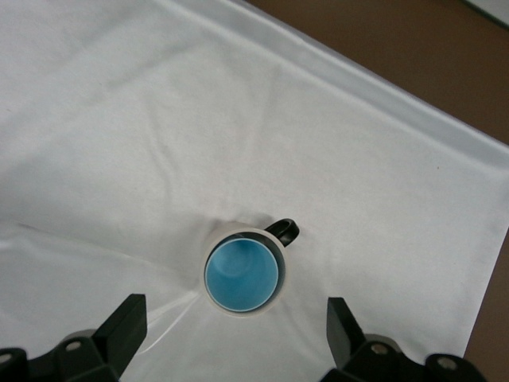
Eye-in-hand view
From where the picture was taken, the cup at pixel column 242, row 267 is about 356mm away.
The direct distance between the cloth at pixel column 161, row 121 and the cup at pixel column 242, row 267 works out to 196mm.
The cup at pixel column 242, row 267 has a width of 82mm.
